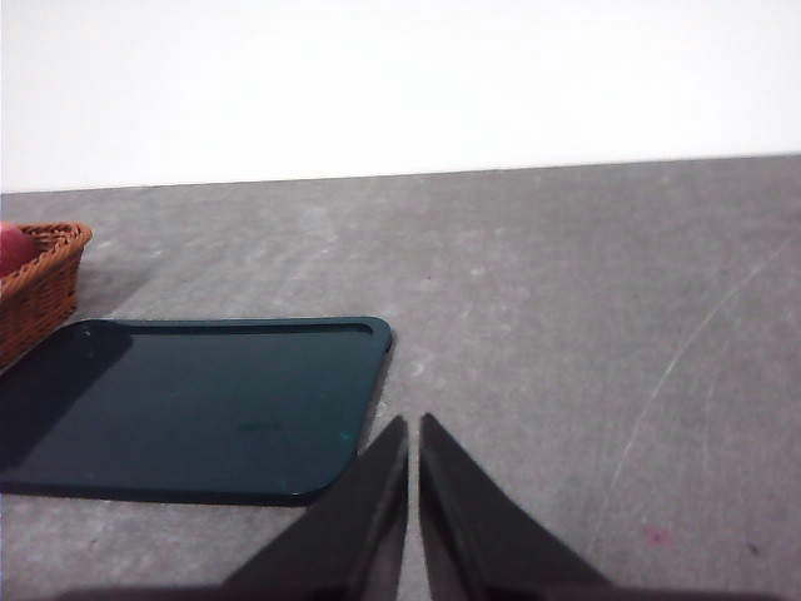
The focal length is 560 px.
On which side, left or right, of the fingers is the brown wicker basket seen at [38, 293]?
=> left
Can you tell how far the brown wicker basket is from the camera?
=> approx. 16.8 inches
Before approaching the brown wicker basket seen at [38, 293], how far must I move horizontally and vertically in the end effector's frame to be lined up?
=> 11.1 inches left, 3.1 inches down
